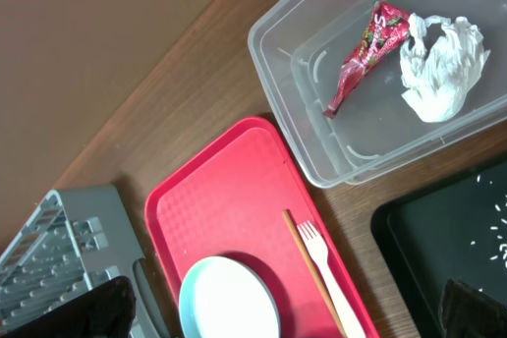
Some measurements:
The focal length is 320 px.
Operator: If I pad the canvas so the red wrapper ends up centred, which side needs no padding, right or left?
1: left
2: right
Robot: 1
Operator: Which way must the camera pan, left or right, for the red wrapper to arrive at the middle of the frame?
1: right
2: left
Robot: 1
